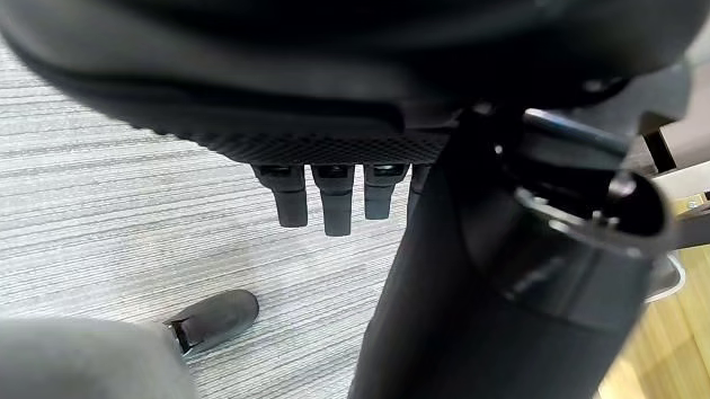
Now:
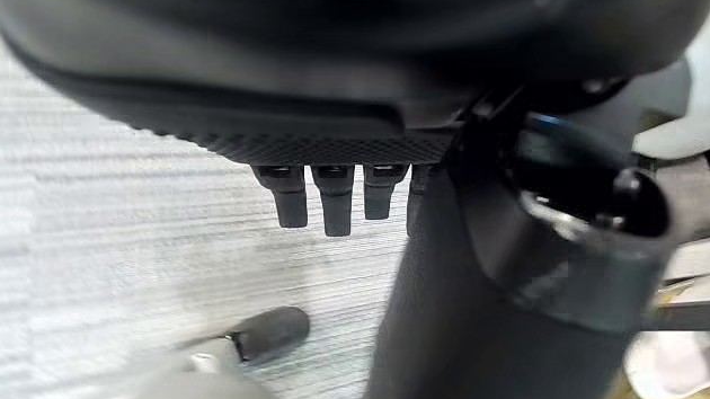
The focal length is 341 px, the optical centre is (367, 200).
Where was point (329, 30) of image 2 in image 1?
on the gripper
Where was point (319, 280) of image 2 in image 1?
[264, 260]
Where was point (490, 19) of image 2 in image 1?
on the gripper
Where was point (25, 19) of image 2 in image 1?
on the gripper
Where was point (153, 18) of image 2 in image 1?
on the gripper
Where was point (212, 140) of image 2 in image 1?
on the gripper
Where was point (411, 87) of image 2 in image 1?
on the gripper
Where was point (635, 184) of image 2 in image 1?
on the gripper
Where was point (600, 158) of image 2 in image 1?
on the gripper
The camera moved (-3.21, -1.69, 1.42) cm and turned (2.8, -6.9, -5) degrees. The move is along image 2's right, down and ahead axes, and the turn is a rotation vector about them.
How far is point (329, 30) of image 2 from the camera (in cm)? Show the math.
In image 1: it moves with the camera, so can't triangulate
Estimated depth ≈ 4.8 cm
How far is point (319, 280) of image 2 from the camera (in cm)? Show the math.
In image 1: (264, 260)
Lens distortion: small
Without the rotation = (264, 260) rotated by (-2.8, 6.9, 5) degrees = (301, 268)
Disparity in x = 301 − 319 = -18 px
Pixels from centre = 301 − 367 = -66 px
Depth = (focal length × move right − pixels from centre × move ahead) / disparity = (341 × (-3.21) − (-66) × 1.42) / (-18) = (-1094.61 − (-93.72)) / (-18) = -1000.89 / (-18) = 55.6 cm
